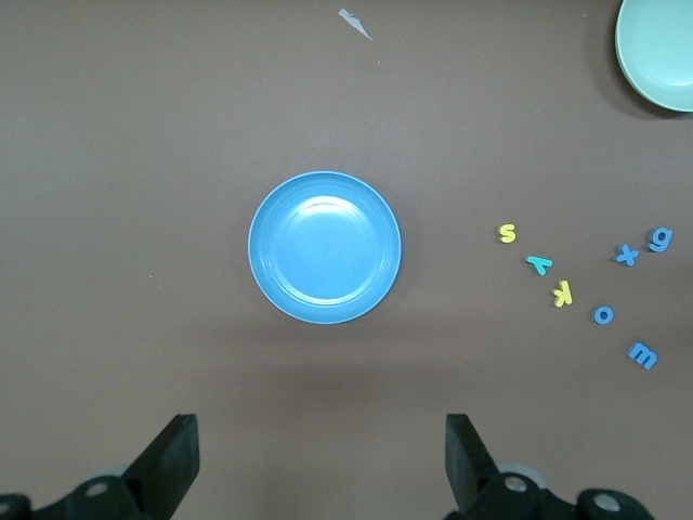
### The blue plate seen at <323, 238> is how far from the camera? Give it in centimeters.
About 56 cm from the camera.

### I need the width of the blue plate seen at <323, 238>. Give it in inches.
Somewhere near 8 in.

